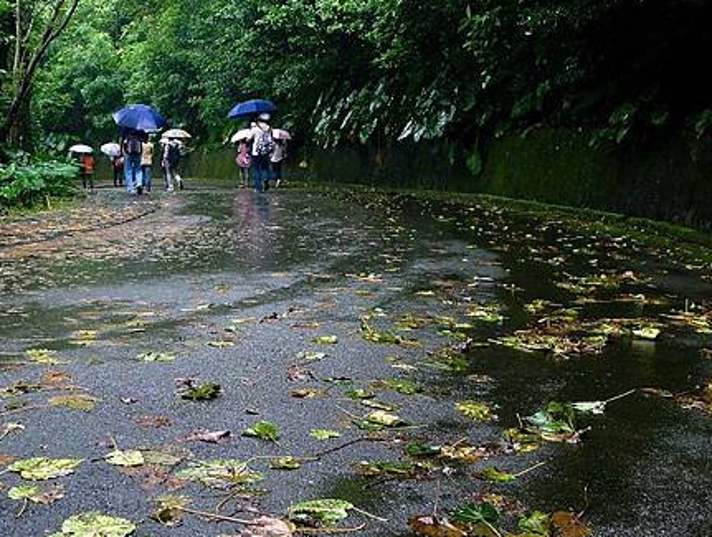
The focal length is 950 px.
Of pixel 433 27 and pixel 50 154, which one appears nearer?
pixel 433 27

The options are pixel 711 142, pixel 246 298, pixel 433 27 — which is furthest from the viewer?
pixel 433 27

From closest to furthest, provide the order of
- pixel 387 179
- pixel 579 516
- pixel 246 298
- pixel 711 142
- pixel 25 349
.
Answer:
pixel 579 516 → pixel 25 349 → pixel 246 298 → pixel 711 142 → pixel 387 179

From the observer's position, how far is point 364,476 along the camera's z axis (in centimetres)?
291

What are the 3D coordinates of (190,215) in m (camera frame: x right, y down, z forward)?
(-2.36, -0.75, 13.54)

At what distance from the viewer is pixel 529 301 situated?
6.31 meters

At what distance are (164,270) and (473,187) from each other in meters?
10.9

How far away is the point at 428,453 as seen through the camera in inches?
123

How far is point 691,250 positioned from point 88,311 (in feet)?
19.5

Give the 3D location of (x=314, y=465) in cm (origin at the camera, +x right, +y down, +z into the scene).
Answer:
(-13, 62, 300)

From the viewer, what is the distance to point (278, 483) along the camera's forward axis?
2833 mm

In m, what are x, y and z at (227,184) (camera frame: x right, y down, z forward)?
(-3.53, -2.31, 26.06)

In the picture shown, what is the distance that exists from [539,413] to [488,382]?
507mm

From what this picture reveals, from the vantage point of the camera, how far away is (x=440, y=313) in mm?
5866

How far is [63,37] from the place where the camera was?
132ft

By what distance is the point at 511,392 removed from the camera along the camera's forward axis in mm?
3982

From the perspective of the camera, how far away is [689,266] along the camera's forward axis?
815 cm

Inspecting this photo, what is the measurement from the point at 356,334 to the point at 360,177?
1845 cm

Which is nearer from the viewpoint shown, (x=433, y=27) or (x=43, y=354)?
(x=43, y=354)

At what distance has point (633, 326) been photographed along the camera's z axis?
549cm

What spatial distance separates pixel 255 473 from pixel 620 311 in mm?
3658

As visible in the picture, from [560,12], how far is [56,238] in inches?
244

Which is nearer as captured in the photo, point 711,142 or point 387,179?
point 711,142
